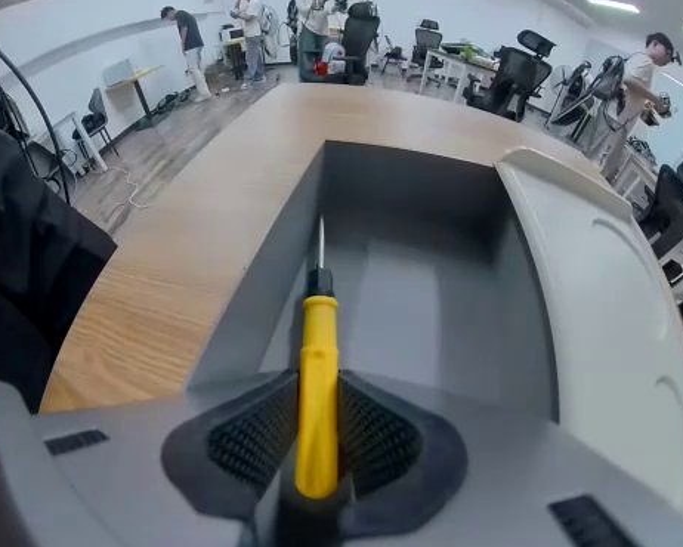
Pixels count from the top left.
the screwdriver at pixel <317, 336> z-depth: 11.5 cm
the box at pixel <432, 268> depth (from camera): 15.8 cm
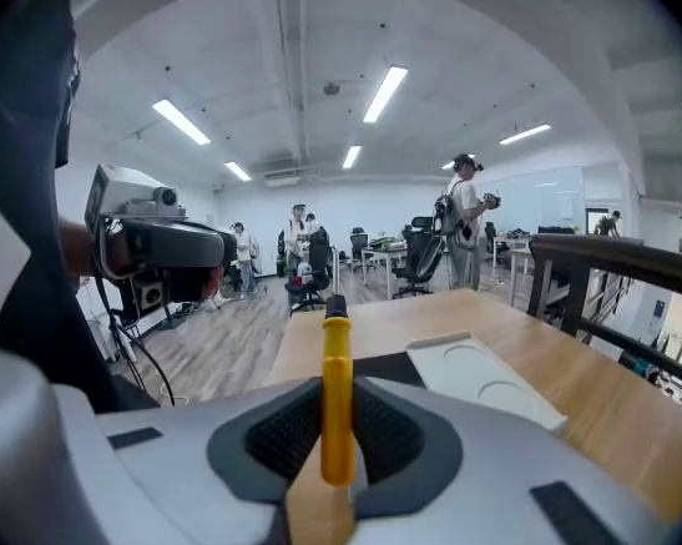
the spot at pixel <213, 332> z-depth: 229.8 cm
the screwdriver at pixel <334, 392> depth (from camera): 9.8 cm
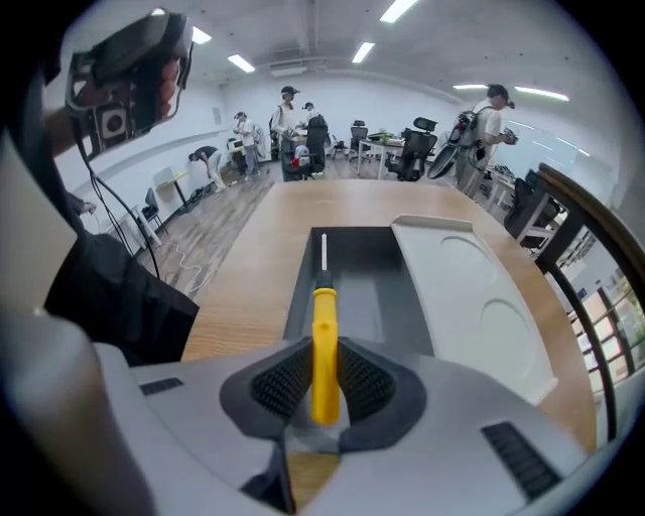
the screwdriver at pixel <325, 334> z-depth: 10.7 cm
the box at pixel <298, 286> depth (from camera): 17.1 cm
